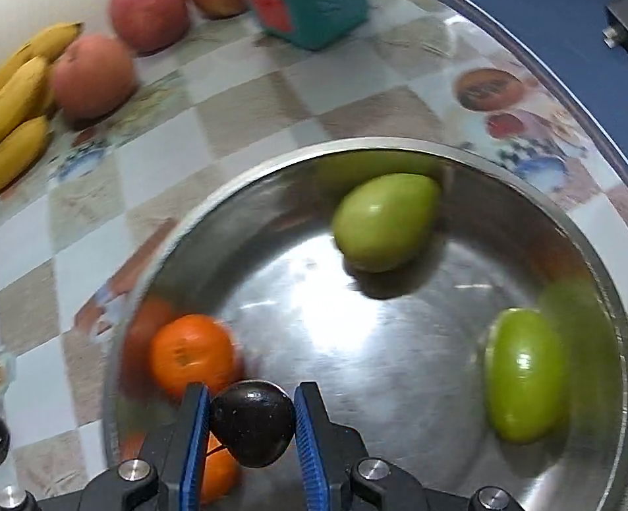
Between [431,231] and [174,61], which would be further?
[174,61]

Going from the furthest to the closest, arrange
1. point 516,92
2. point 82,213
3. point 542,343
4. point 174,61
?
point 174,61 → point 82,213 → point 516,92 → point 542,343

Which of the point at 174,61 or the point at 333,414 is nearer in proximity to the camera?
the point at 333,414

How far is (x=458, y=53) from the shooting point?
250 millimetres

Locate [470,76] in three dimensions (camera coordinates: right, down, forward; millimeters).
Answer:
(108, -119, 238)

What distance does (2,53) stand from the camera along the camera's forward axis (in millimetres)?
297

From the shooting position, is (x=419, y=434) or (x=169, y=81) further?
(x=169, y=81)

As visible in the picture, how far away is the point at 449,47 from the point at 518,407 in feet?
0.782

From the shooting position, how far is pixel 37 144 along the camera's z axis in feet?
0.915

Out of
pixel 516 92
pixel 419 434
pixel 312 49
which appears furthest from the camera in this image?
pixel 312 49

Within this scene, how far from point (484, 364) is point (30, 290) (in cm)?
28.6

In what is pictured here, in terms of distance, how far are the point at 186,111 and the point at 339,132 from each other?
0.115 meters

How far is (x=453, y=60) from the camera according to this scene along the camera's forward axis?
24.7 centimetres

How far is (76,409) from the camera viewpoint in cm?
19.2

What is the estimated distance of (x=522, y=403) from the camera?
133 millimetres

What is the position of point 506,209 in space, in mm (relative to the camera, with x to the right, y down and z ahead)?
(91, -23, 173)

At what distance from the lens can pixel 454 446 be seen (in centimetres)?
15.7

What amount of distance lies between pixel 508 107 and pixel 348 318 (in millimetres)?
168

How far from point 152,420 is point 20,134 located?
0.275 m

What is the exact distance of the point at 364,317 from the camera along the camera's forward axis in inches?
7.44

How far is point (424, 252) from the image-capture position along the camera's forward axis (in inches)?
7.74

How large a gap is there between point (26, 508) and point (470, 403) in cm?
17.0

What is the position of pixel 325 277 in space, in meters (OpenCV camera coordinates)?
(0.006, 0.011, 0.200)
